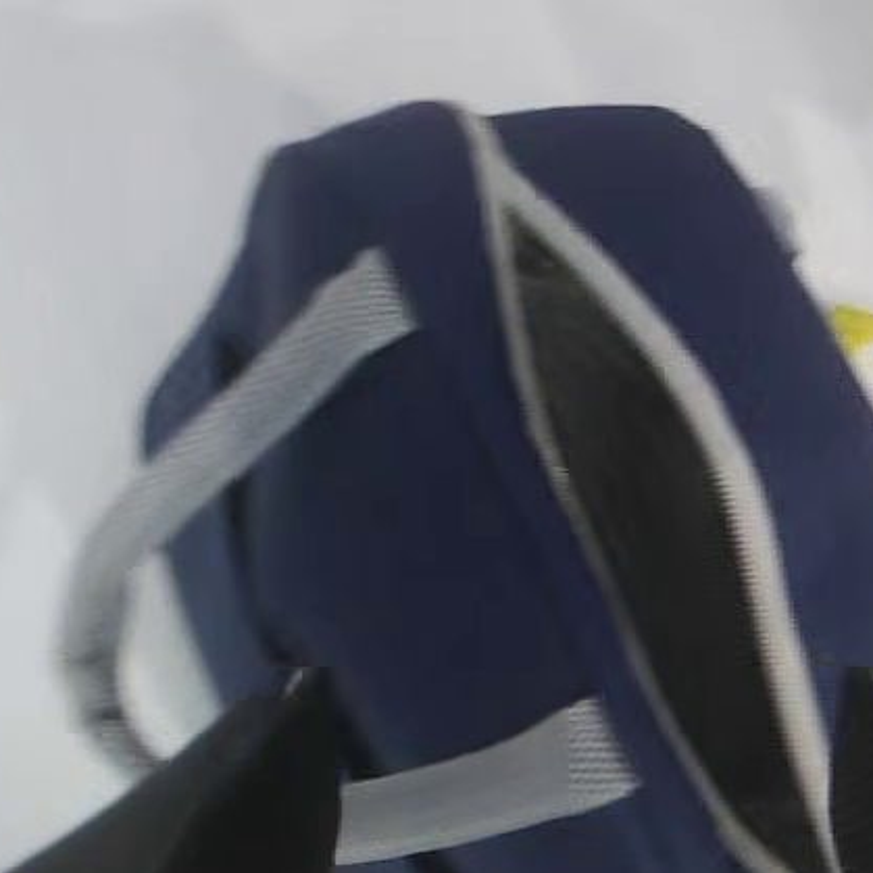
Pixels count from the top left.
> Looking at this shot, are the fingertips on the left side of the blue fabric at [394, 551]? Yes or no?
No.
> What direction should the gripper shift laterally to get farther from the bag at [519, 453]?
right
